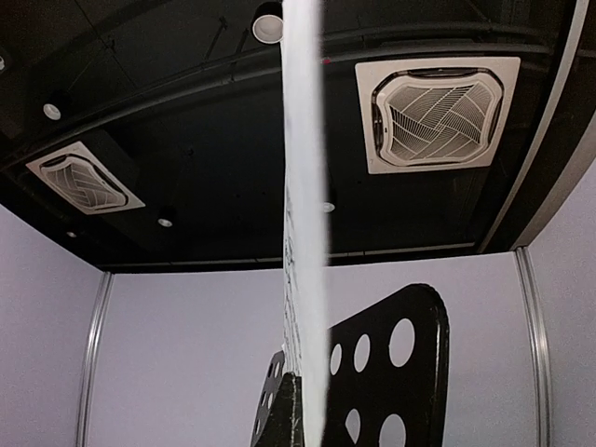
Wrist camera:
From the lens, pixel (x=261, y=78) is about 2.13 m away.
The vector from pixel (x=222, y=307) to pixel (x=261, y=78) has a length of 1.84 m.
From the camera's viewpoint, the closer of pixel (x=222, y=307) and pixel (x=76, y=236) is pixel (x=222, y=307).
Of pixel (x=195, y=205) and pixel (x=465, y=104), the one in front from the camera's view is pixel (x=465, y=104).
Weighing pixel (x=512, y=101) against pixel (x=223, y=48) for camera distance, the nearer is pixel (x=512, y=101).
